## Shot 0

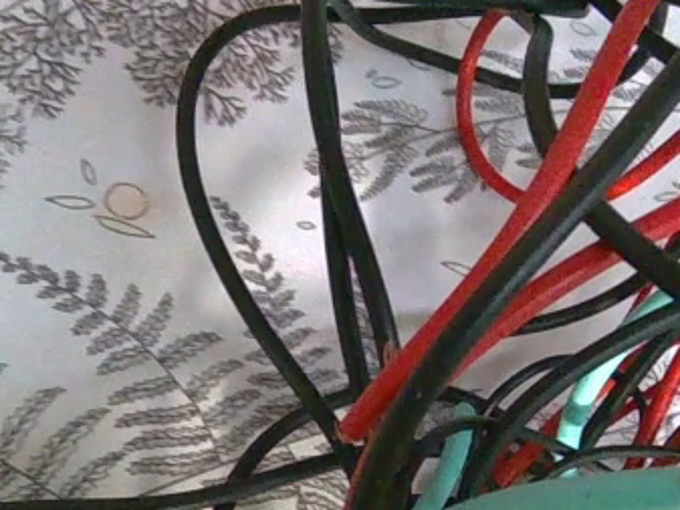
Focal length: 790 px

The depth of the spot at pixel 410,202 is 16.3 centimeters.
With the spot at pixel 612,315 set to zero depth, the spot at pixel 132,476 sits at -3.9 centimeters.
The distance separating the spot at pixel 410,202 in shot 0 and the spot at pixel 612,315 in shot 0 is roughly 5.0 centimeters.
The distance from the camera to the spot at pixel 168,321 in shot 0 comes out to 13.9 centimeters.
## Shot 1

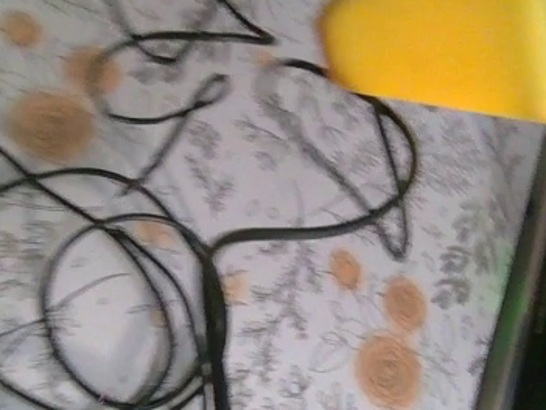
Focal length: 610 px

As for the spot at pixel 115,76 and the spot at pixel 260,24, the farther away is the spot at pixel 260,24.
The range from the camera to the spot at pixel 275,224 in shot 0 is 15.2 centimeters.
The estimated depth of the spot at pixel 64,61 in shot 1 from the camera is 29.7 centimeters.
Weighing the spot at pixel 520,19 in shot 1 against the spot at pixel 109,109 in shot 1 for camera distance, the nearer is the spot at pixel 520,19 in shot 1.
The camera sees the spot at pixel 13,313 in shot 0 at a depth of 13.1 centimeters.
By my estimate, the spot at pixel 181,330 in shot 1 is 26.1 centimeters from the camera.
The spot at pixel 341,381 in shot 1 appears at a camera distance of 28.6 centimeters.
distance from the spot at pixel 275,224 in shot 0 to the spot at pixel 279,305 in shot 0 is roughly 1.6 centimeters
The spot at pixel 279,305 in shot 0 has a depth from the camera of 14.6 centimeters.
